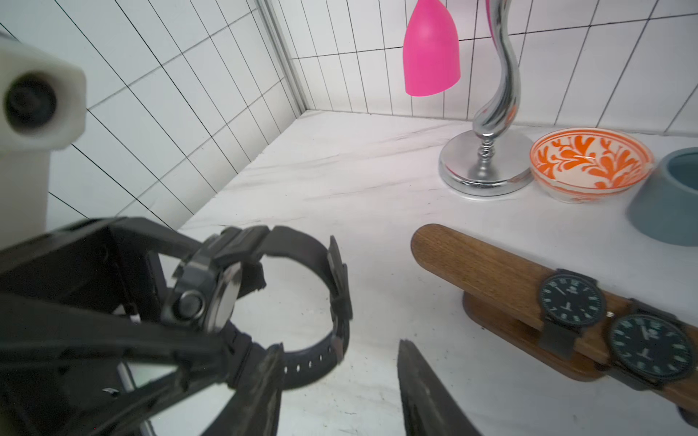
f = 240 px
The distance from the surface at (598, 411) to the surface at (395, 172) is 16.5 inches.
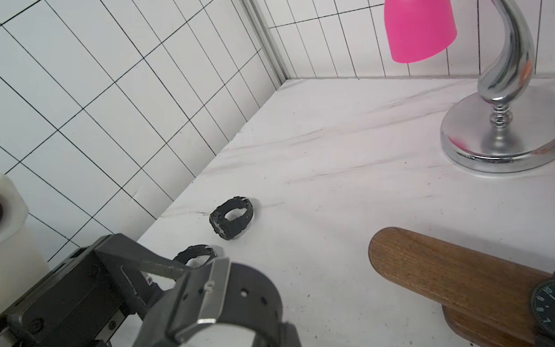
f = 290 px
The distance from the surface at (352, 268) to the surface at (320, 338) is 3.6 inches.
